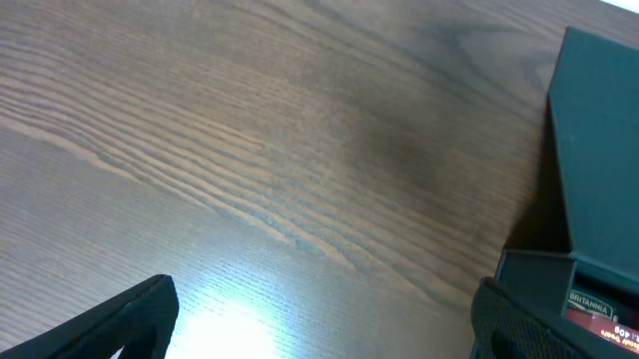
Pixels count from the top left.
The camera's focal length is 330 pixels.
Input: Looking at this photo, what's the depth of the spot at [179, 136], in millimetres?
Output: 308
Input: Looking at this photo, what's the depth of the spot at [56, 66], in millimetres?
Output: 316
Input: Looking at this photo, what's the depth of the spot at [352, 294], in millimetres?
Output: 288
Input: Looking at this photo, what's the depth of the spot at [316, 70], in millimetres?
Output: 320
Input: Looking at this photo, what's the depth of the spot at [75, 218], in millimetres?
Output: 294
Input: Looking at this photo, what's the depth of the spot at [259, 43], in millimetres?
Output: 324
